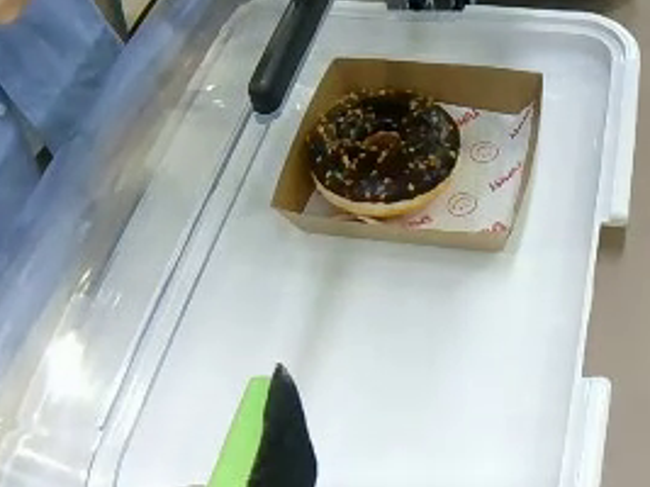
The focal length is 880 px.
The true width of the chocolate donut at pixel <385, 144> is ninety-three millimetres.
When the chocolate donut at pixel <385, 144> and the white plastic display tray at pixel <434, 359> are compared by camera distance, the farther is the chocolate donut.
